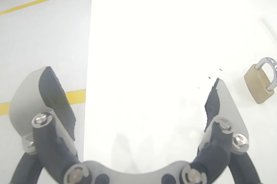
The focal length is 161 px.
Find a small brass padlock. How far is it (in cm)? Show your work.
Position in the image: (260, 88)
Edge pixels: (254, 64), (273, 93)
Apparent size = sqrt((273 - 254)**2 + (93 - 64)**2) = 35 px
True size ~ 4.2 cm
Distance from the camera = focal length * true size / apparent size = 161 * 4.2 / 35 = 19.3 cm
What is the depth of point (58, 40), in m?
1.49
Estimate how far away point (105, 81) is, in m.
0.28
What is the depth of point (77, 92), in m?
1.12
